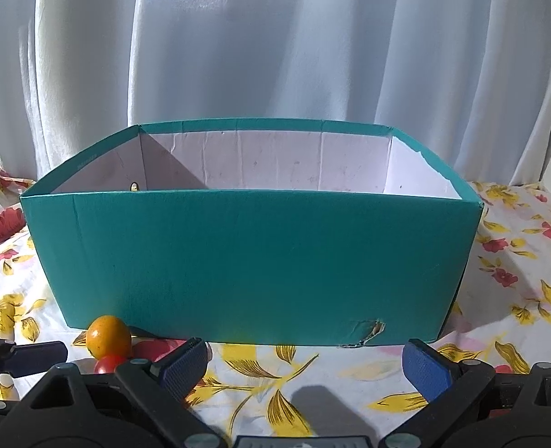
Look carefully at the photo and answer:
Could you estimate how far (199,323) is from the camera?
20.6cm

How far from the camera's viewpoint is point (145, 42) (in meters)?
0.37

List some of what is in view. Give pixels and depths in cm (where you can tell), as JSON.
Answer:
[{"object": "small tear", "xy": [367, 330], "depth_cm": 20.4}, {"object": "orange fruit", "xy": [108, 329], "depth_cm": 18.8}, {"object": "box", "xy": [253, 255], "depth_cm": 18.0}, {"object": "tomato", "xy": [109, 364]}]

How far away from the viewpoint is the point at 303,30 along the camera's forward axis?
0.40 m

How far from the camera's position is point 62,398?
0.07m

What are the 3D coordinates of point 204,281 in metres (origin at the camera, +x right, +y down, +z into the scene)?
(-0.041, 0.032, 0.190)

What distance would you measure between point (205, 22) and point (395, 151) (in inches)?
11.33

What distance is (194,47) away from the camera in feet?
1.29

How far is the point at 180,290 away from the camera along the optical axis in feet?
0.64

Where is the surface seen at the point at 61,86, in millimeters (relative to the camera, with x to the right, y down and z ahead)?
(-299, -199, 380)

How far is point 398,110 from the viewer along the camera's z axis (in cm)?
46.3

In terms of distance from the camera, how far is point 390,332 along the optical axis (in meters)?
0.20

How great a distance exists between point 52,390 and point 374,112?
19.36 inches

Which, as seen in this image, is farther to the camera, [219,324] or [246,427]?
[219,324]

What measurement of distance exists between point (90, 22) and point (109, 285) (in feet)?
1.24

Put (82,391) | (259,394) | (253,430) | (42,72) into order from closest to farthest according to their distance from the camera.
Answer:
(82,391) → (253,430) → (259,394) → (42,72)

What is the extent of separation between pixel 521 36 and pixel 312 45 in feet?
1.16
